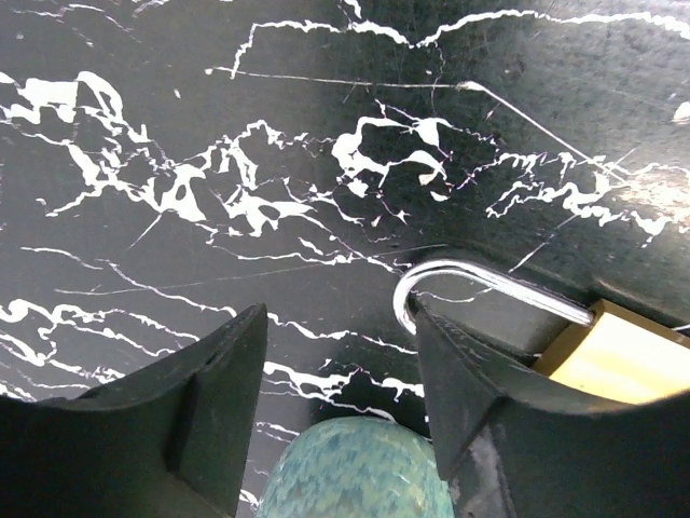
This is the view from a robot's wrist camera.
What is the distance between the surface at (196, 414) and the surface at (257, 21), measured point to point in meters?
0.127 metres

For this image, determine the depth of the surface at (426, 181). Report lengths in meters.
0.154 metres

Is the surface at (221, 112) more distant from the camera than 0.2 metres? Reply YES or NO.
NO

Are the camera and the surface at (28, 371) separated by more than 0.47 metres? Reply YES or NO.
NO

